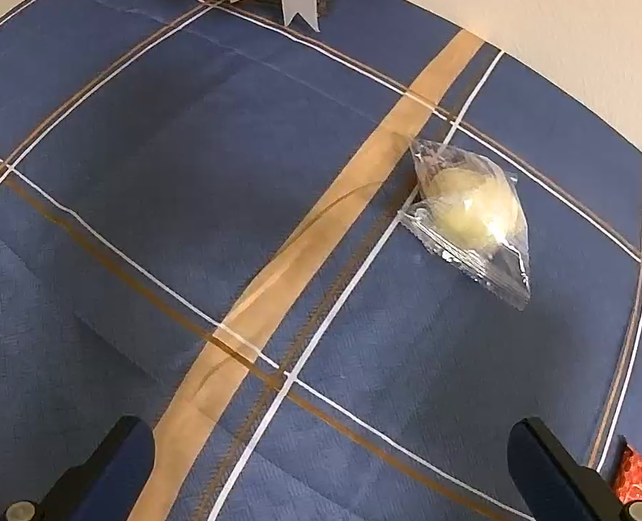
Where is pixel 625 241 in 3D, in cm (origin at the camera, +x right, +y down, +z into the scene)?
(25.0, -2.1, 29.5)

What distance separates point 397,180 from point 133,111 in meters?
0.18

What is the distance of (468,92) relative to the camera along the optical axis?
332mm

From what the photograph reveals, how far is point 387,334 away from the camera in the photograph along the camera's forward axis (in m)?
0.23

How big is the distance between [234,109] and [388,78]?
0.409 feet

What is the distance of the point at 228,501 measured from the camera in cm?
17.9

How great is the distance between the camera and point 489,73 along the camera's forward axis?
0.35 meters

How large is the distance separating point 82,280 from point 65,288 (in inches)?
0.45

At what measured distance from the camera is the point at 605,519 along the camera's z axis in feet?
0.19

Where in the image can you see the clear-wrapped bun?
(472, 217)

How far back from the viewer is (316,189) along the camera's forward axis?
0.857 ft

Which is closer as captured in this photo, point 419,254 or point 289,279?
point 289,279

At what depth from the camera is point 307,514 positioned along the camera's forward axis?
0.597ft

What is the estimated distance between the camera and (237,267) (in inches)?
9.08

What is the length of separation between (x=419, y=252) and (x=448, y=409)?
0.09 meters

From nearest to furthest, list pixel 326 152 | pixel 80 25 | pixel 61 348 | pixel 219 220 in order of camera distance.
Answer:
pixel 61 348 → pixel 219 220 → pixel 326 152 → pixel 80 25

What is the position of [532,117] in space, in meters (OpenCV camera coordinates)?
(0.183, -0.129, 0.335)

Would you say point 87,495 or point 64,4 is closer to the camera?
point 87,495
